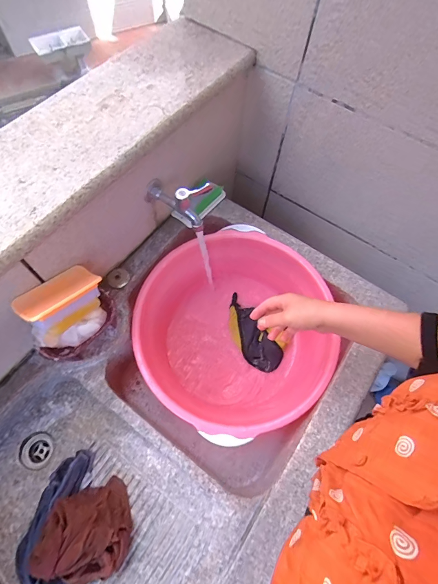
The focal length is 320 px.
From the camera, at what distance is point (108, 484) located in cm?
57.9

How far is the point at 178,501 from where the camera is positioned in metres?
0.558

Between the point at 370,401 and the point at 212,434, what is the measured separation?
105.2cm

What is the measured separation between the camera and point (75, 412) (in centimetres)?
65.8

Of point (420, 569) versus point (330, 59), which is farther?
point (330, 59)

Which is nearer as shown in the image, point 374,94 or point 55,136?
point 55,136

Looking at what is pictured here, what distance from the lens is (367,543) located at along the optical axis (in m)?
0.222

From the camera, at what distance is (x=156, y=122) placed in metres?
0.560

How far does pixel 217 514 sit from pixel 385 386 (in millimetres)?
1042

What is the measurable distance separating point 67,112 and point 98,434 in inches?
23.38

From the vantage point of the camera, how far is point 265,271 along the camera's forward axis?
0.833 m

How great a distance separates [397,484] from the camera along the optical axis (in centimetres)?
24.1

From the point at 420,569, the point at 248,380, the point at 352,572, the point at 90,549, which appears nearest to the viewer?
the point at 420,569

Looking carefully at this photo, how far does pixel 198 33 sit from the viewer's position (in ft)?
2.220

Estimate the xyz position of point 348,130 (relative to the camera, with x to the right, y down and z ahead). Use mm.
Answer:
(278, -345, 692)

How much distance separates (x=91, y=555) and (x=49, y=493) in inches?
5.78

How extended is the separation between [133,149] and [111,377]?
1.663ft

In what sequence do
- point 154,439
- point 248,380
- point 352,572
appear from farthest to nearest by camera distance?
point 248,380
point 154,439
point 352,572

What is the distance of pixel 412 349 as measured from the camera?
45.5cm

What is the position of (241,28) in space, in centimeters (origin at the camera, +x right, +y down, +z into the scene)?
(4.6, -54.4, 66.8)

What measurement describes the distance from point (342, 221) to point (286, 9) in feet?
1.602

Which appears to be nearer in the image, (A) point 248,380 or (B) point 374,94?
(B) point 374,94

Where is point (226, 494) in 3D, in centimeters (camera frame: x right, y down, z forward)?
(1.3, 34.1, 54.5)
